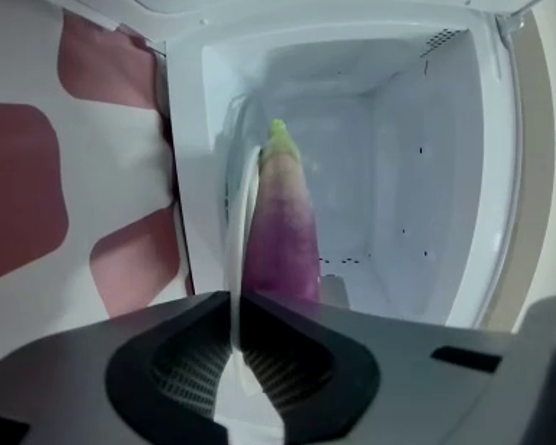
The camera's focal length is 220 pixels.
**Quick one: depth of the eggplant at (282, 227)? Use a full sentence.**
Measured from the camera, the eggplant at (282, 227) is 13.3 cm away.

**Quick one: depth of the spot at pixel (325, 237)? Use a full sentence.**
Measured from the camera, the spot at pixel (325, 237) is 41.6 cm away.

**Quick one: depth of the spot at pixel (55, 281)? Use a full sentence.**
Measured from the camera, the spot at pixel (55, 281) is 6.9 cm away.

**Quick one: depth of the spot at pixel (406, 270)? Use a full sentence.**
Measured from the camera, the spot at pixel (406, 270) is 27.5 cm away.

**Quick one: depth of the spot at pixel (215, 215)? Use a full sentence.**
Measured from the camera, the spot at pixel (215, 215) is 14.8 cm away.

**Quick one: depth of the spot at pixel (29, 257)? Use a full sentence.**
Measured from the camera, the spot at pixel (29, 257) is 5.6 cm away.

